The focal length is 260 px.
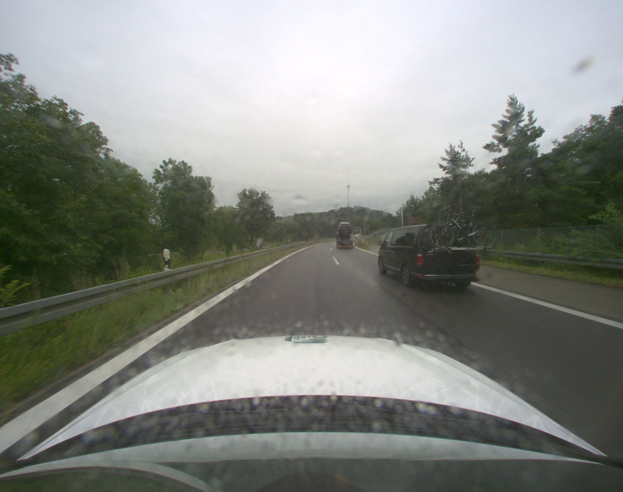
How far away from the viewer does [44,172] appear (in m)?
7.04

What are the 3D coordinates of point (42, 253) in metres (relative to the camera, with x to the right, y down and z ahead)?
(-7.85, 0.23, 7.37)

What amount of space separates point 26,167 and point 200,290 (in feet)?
19.5

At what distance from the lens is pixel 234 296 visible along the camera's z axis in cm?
683

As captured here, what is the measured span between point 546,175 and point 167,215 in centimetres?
3323

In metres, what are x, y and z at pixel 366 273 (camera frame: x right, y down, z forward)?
(2.31, 1.14, 11.25)

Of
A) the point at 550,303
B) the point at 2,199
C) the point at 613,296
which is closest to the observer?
the point at 550,303

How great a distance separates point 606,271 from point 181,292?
44.7 feet

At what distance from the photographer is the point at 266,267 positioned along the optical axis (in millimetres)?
13720

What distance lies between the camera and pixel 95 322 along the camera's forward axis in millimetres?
3796

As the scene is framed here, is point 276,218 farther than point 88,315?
Yes

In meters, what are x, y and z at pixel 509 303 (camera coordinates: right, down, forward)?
(4.59, 1.30, 6.29)

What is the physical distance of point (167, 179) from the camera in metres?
27.1

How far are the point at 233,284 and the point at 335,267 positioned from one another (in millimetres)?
6358

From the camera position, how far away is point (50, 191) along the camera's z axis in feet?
25.6

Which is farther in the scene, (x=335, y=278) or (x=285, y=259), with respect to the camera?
(x=285, y=259)

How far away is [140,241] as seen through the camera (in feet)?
58.0

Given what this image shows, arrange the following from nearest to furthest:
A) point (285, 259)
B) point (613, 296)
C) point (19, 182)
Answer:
point (613, 296) < point (19, 182) < point (285, 259)

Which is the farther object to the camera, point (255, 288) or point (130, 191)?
point (130, 191)

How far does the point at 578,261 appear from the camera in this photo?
9.97 meters

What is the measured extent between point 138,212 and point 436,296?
1915 centimetres

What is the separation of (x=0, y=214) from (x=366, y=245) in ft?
124

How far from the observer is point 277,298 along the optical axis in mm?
6532
